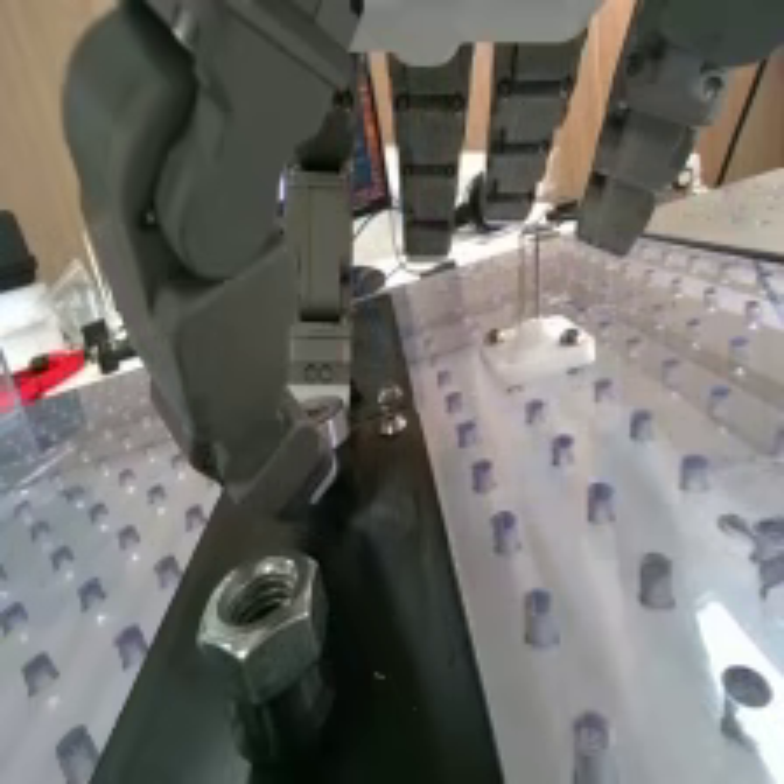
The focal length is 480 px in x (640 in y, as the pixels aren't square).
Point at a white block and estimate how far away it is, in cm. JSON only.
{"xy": [540, 355], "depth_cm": 18.8}
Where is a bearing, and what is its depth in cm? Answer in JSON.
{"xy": [327, 418], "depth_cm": 14.0}
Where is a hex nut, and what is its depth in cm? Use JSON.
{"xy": [246, 656], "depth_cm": 7.0}
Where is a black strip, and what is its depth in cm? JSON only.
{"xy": [393, 656], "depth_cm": 8.7}
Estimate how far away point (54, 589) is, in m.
0.152
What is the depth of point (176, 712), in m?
0.088
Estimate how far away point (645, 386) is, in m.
0.159
